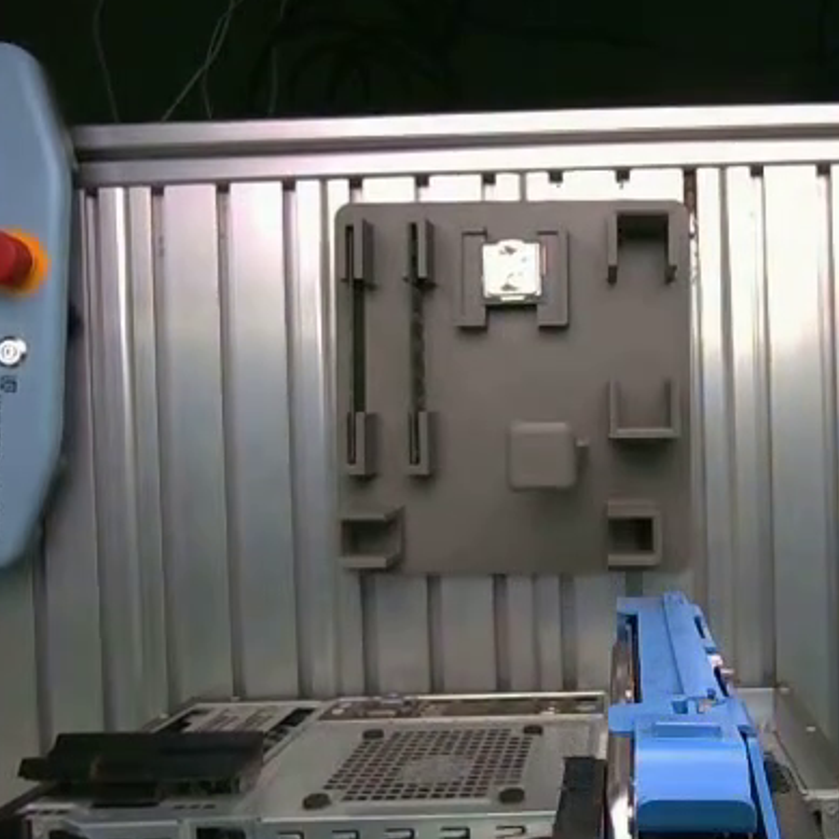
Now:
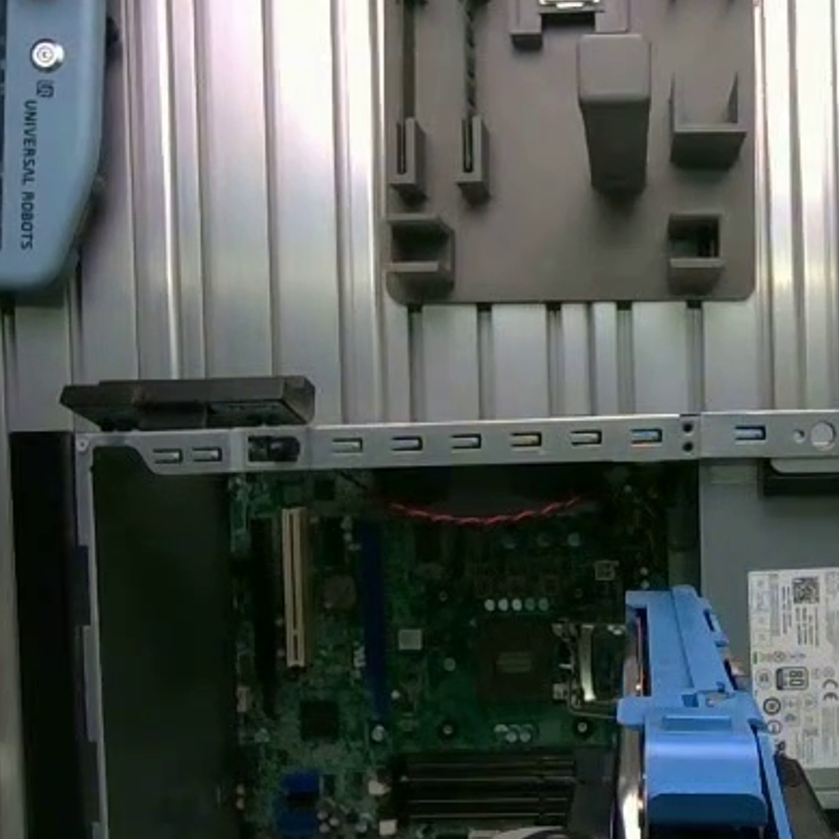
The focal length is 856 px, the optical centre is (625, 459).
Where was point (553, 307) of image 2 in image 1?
[499, 577]
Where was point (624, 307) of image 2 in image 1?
[566, 579]
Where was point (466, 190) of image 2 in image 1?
[414, 476]
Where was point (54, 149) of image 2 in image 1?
[18, 440]
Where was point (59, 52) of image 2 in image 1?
[22, 348]
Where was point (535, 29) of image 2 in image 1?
[480, 320]
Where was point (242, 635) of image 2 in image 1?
out of view
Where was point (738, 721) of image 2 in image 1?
on the gripper
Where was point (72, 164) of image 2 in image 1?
[34, 455]
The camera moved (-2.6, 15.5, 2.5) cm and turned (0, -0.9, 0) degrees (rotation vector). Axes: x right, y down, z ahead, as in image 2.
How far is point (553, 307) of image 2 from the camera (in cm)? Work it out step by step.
Same point in image 1: (499, 577)
Lens distortion: small
Without the rotation = (499, 577) rotated by (0, 0.9, 0) degrees = (513, 577)
Parallax in y = 577 - 307 = 270 px
Pixels from centre = 577 - 459 = 118 px
Depth = (focal length × move down - pixels from centre × move ahead) / parallax = (856 × 15.5 - 118 × 2.5) / 270 = (13268 - 295) / 270 = 12973 / 270 = 48.0 cm
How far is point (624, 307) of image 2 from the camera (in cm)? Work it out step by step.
Same point in image 1: (566, 579)
Lens distortion: small
Without the rotation = (566, 579) rotated by (0, 0.9, 0) degrees = (579, 579)
Parallax in y = 579 - 307 = 272 px
Pixels from centre = 579 - 459 = 120 px
Depth = (focal length × move down - pixels from centre × move ahead) / parallax = (856 × 15.5 - 120 × 2.5) / 272 = (13268 - 300) / 272 = 12968 / 272 = 47.7 cm
